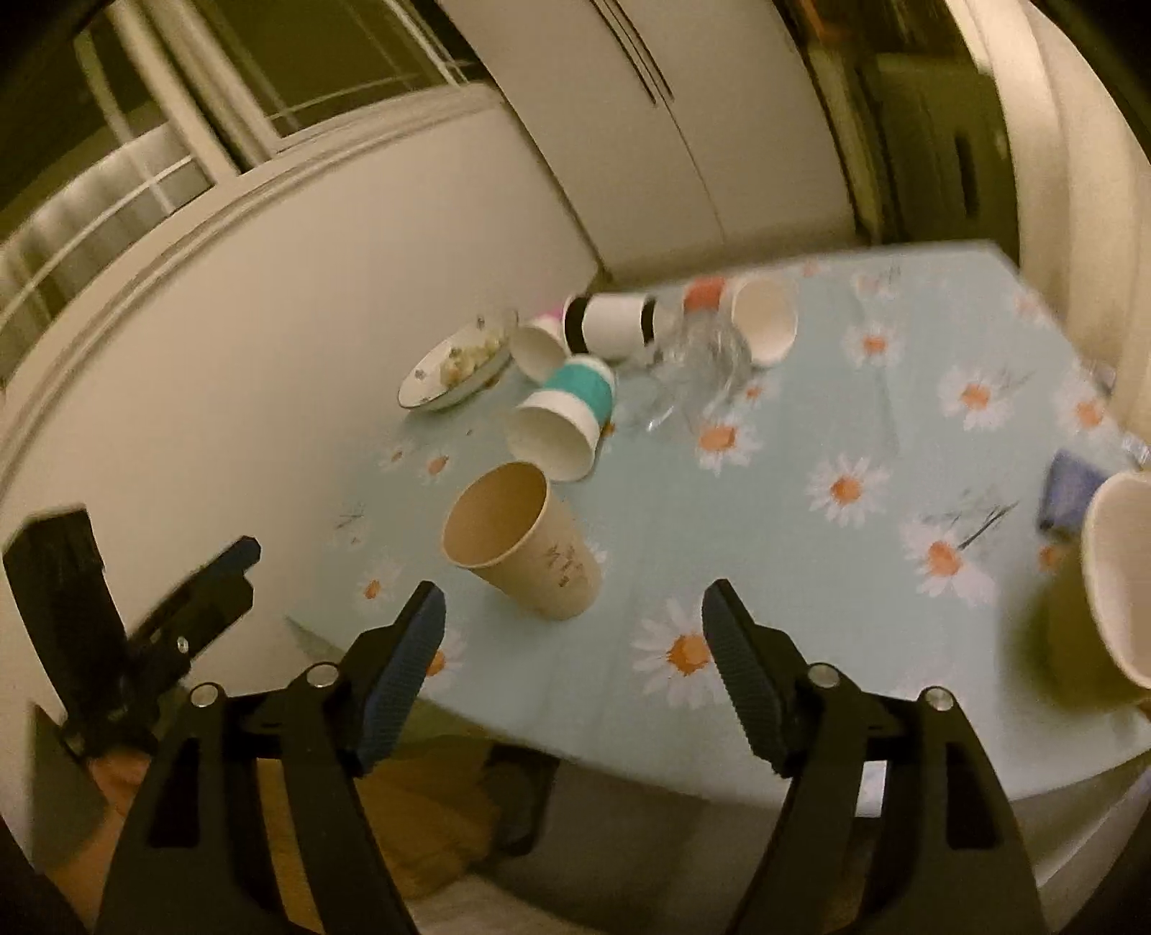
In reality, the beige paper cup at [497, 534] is 58 mm wide.
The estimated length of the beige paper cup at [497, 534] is 99 mm.
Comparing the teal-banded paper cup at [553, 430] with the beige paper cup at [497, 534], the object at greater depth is the teal-banded paper cup.
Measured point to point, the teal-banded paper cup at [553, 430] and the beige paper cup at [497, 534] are 96 mm apart.
